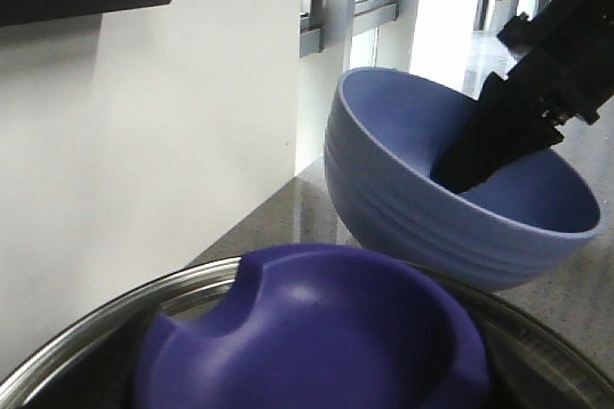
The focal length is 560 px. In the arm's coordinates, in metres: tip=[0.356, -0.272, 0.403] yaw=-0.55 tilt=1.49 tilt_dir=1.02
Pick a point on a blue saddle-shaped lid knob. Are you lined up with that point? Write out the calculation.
Blue saddle-shaped lid knob: at (307, 370)
Going straight down, the gripper lands at: (305, 347)
Error right in the picture ≈ 0.000 m
Error up in the picture ≈ -0.016 m
Picture right, in the arm's axes = (cos(yaw), sin(yaw)) = (cos(-0.55), sin(-0.55)) = (0.853, -0.523)
Picture up, in the arm's axes = (-sin(yaw), cos(yaw)) = (0.523, 0.853)
Move = error right × picture right + error up × picture up = 0.000 × (0.853, -0.523) + (-0.016) × (0.523, 0.853) = (-0.008, -0.014) m
Target = tip + move = (0.356, -0.272) + (-0.008, -0.014) = (0.348, -0.286) m
Distance to move = √((-0.008)² + (-0.014)²) = 0.016 m
Lined up (within 0.02 m)? 0.016 < 0.02, so yes
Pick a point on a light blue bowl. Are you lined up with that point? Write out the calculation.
Light blue bowl: at (444, 211)
Going straight down, the gripper lands at: (305, 347)
Error right in the picture ≈ 0.063 m
Error up in the picture ≈ 0.125 m
Picture right, in the arm's axes = (cos(yaw), sin(yaw)) = (cos(-0.55), sin(-0.55)) = (0.853, -0.523)
Picture up, in the arm's axes = (-sin(yaw), cos(yaw)) = (0.523, 0.853)
Move = error right × picture right + error up × picture up = 0.063 × (0.853, -0.523) + 0.125 × (0.523, 0.853) = (0.119, 0.074) m
Target = tip + move = (0.356, -0.272) + (0.119, 0.074) = (0.475, -0.198) m
Distance to move = √(0.119² + 0.074²) = 0.140 m
Lined up (within 0.02 m)? 0.140 ≥ 0.02, so no
